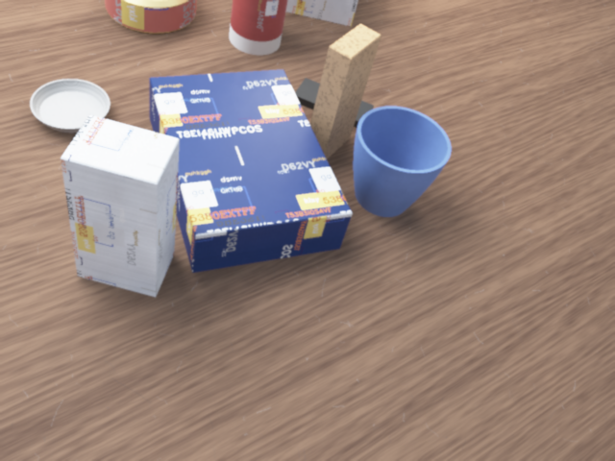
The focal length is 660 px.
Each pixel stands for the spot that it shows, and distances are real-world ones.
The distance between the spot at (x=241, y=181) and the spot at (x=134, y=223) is 3.9 inches.
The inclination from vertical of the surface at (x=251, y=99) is 90°.
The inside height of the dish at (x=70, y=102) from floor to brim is 0.3 inches.
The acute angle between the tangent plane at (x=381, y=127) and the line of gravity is 9°.
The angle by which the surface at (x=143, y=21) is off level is 90°.
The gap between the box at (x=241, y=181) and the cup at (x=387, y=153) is 0.8 inches.
